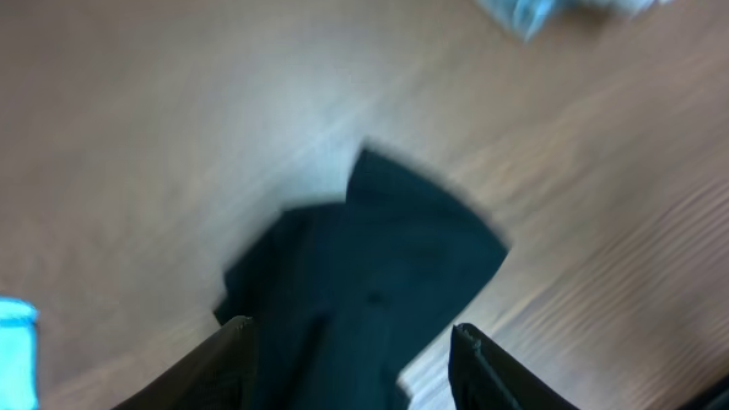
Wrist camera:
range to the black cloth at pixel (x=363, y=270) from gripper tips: 34 centimeters.
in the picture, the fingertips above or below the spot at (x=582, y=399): Above.
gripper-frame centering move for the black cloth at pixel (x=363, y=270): Right by 1 centimeter; down by 19 centimeters.
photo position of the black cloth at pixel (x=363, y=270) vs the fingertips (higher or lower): Higher.
